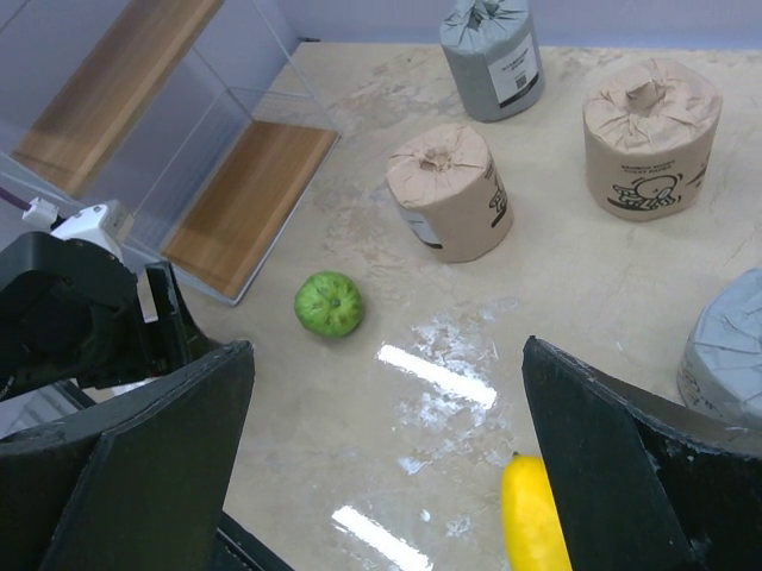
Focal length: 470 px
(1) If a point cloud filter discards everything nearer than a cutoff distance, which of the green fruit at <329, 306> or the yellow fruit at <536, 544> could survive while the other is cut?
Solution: The green fruit
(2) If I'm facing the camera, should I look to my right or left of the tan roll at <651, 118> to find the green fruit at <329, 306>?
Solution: Right
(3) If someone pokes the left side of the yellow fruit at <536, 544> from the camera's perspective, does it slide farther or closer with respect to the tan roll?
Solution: Closer
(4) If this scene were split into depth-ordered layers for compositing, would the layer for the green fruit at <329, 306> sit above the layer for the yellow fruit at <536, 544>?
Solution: No
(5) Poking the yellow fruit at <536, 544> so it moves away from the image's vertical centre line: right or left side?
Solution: Left
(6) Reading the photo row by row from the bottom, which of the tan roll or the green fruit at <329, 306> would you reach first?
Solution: The green fruit
